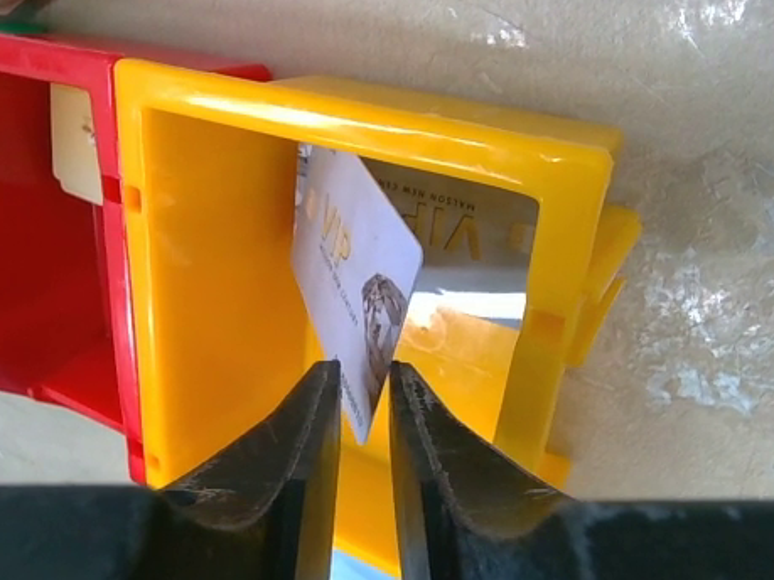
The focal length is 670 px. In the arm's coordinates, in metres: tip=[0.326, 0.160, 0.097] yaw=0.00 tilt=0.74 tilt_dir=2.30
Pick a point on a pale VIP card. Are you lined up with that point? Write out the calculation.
Pale VIP card: pixel (356, 257)
Spot straight below the gripper: (462, 303)
Offset right in the picture ≈ -0.008 m
Offset up in the picture ≈ 0.024 m
Picture right, in the arm's axes = (cos(yaw), sin(yaw)) = (cos(0.00), sin(0.00)) = (1.000, 0.000)
Picture up, in the arm's axes = (-sin(yaw), cos(yaw)) = (0.000, 1.000)
Move = offset right · picture right + offset up · picture up = -0.008 · (1.000, 0.000) + 0.024 · (0.000, 1.000) = (-0.008, 0.024) m
New position = tip + move = (0.326, 0.160) + (-0.008, 0.024) = (0.318, 0.184) m
Length of the move = √((-0.008)² + 0.024²) = 0.025 m
Lined up (within 0.02 m)? 0.025 ≥ 0.02, so no
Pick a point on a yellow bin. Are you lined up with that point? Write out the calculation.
Yellow bin: pixel (209, 142)
Spot straight below the gripper: (462, 303)
Offset right in the picture ≈ -0.060 m
Offset up in the picture ≈ 0.046 m
Picture right, in the arm's axes = (cos(yaw), sin(yaw)) = (cos(0.00), sin(0.00)) = (1.000, 0.000)
Picture up, in the arm's axes = (-sin(yaw), cos(yaw)) = (0.000, 1.000)
Move = offset right · picture right + offset up · picture up = -0.060 · (1.000, 0.000) + 0.046 · (0.000, 1.000) = (-0.060, 0.046) m
New position = tip + move = (0.326, 0.160) + (-0.060, 0.046) = (0.266, 0.206) m
Length of the move = √((-0.060)² + 0.046²) = 0.076 m
Lined up (within 0.02 m)? 0.076 ≥ 0.02, so no
